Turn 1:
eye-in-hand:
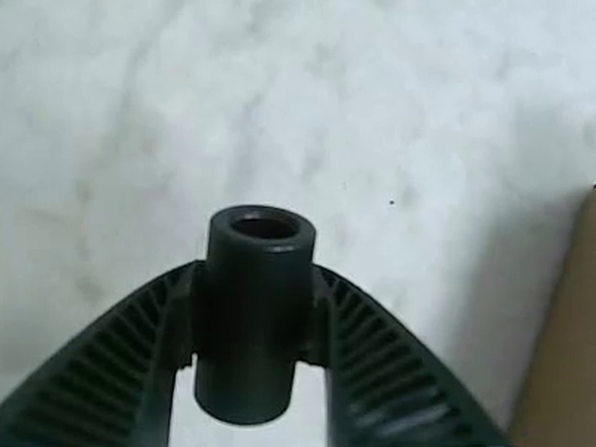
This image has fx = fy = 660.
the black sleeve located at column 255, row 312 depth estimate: 119 mm
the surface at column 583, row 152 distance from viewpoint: 211 mm
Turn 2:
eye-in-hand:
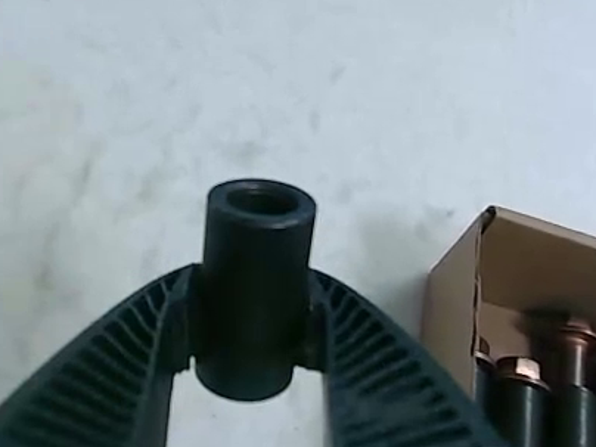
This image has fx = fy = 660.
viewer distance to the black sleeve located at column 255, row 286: 122 mm
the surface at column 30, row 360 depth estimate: 212 mm
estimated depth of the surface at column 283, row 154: 276 mm
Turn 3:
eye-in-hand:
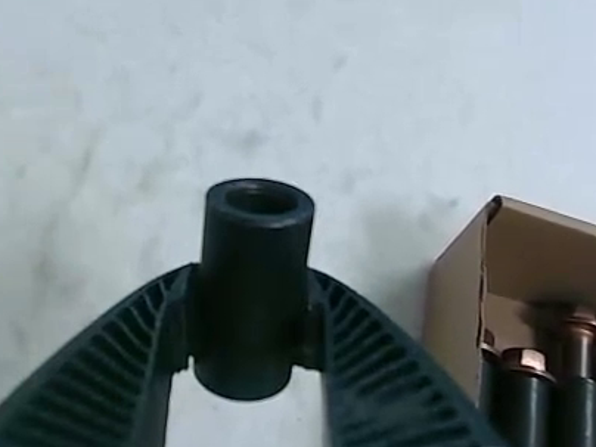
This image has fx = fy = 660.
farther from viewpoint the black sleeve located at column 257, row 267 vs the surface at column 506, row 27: the surface at column 506, row 27
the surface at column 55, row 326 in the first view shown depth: 163 mm
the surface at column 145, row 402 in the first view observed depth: 93 mm
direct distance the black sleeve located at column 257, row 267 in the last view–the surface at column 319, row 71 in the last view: 199 mm
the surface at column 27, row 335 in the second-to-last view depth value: 215 mm
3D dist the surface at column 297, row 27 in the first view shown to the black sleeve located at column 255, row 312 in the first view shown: 109 mm
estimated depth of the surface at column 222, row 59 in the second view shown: 296 mm
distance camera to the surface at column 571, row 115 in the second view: 329 mm
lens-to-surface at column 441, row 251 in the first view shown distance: 192 mm
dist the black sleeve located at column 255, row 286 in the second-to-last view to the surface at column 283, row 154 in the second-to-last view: 159 mm
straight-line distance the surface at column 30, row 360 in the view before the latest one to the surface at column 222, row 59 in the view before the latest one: 153 mm
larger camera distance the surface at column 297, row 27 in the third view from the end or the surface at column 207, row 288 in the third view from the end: the surface at column 297, row 27 in the third view from the end
